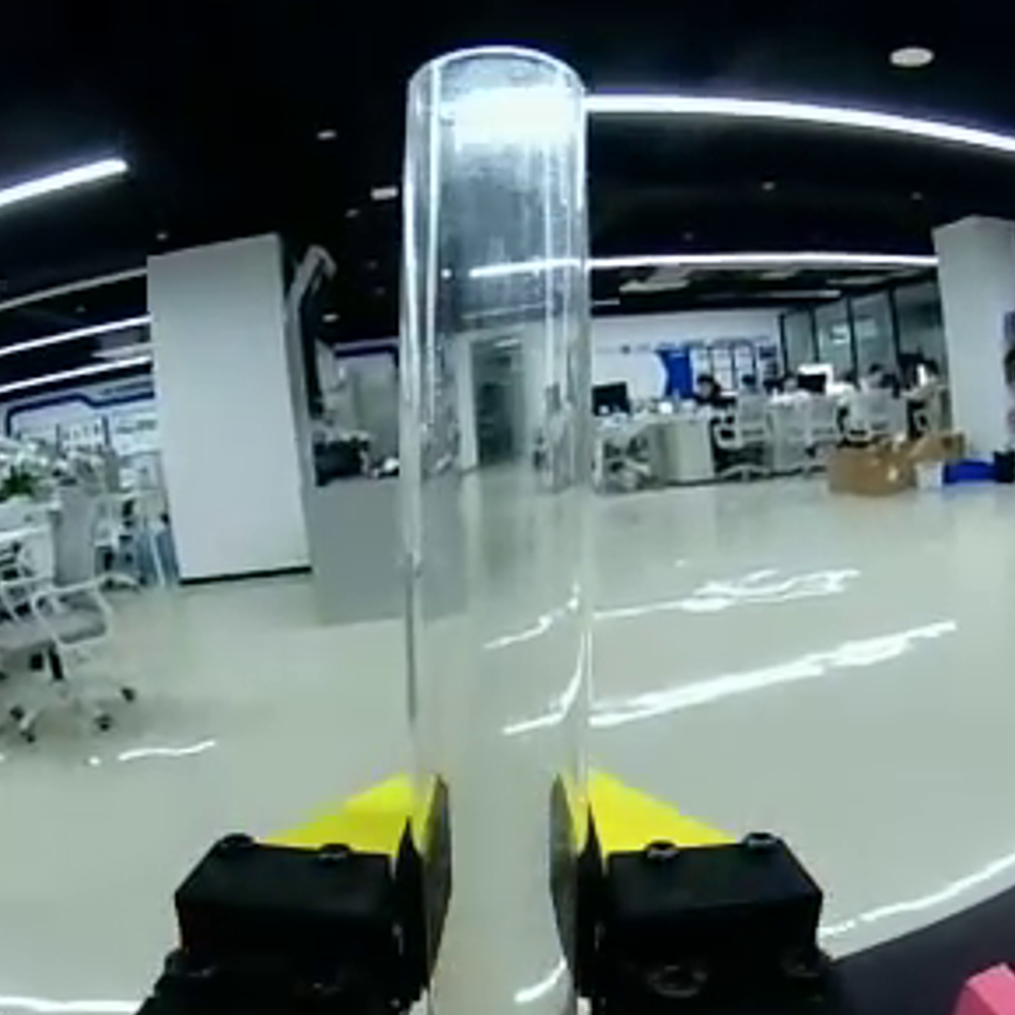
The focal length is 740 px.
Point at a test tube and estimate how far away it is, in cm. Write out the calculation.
Pixel: (491, 446)
Endpoints: (411, 679), (586, 679)
Apparent size = 586 - 411 = 175 px
Physical size ≈ 2.1 cm
Depth = focal length * physical size / apparent size = 740 * 2.1 / 175 = 8.9 cm
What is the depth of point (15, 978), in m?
1.059
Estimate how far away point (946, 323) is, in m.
5.426
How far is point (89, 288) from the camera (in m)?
4.849
